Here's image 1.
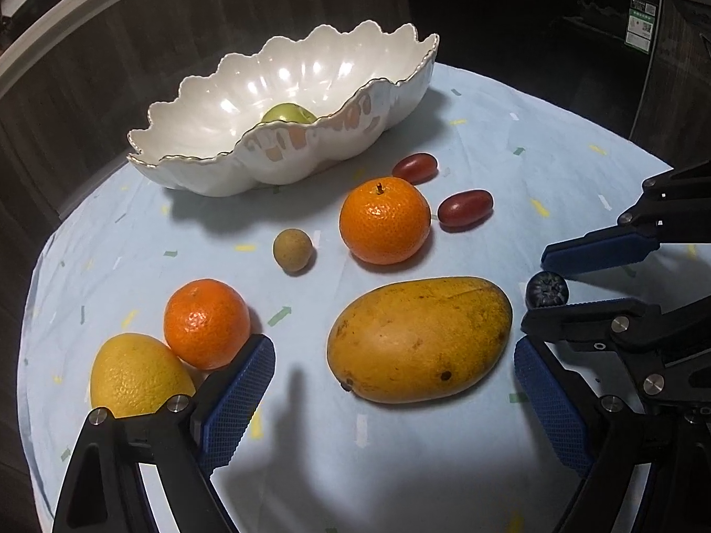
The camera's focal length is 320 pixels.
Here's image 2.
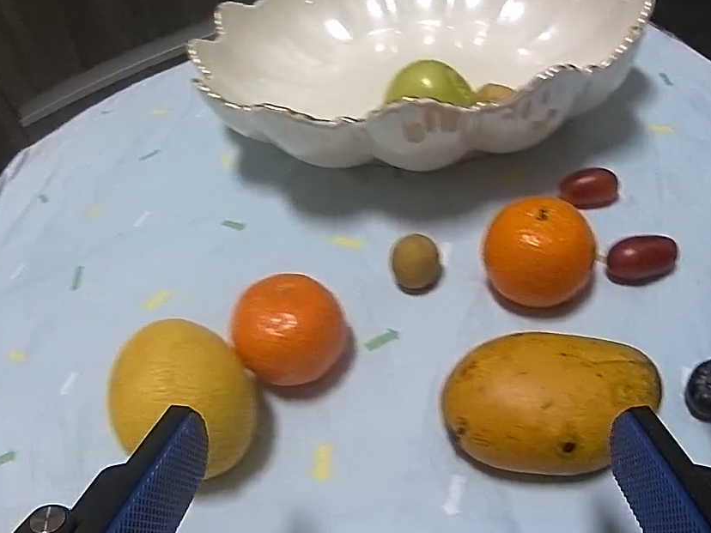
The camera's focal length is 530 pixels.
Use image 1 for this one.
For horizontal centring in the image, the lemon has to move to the right.
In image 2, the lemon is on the left.
